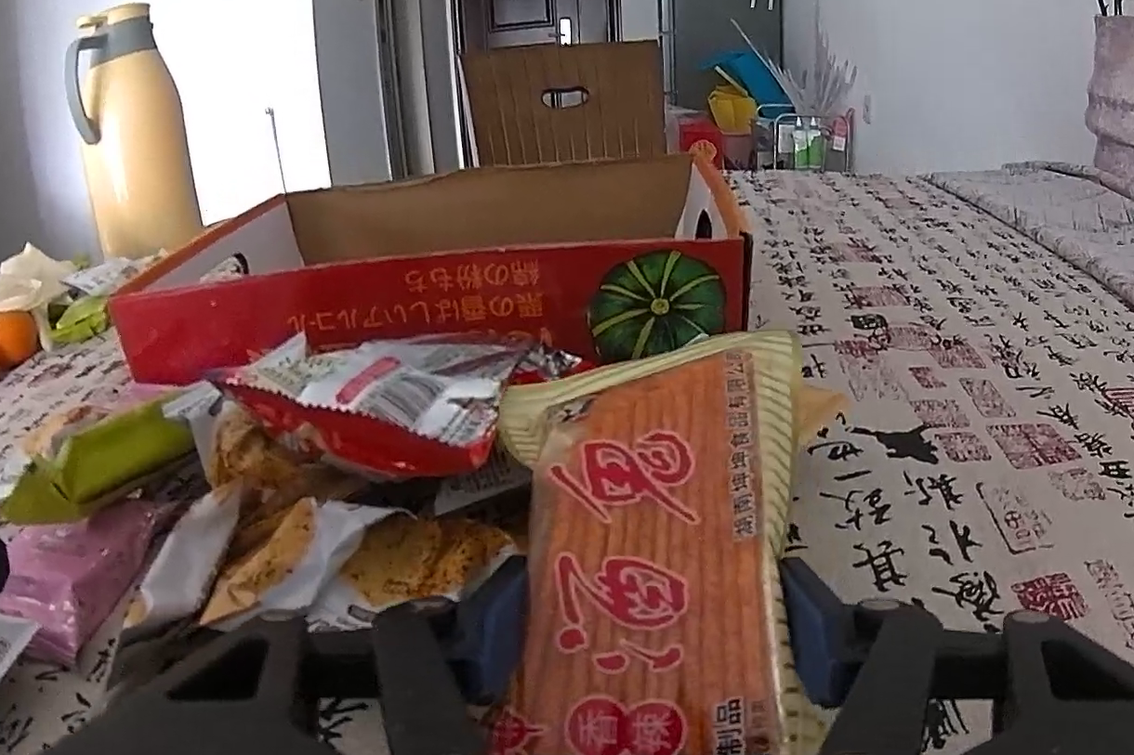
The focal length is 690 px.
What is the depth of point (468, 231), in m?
0.497
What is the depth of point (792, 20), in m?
2.626
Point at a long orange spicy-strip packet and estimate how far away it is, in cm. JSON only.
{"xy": [655, 642], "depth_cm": 11.9}
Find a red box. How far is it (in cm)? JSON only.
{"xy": [537, 252], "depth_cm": 27.7}
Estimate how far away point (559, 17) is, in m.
4.255
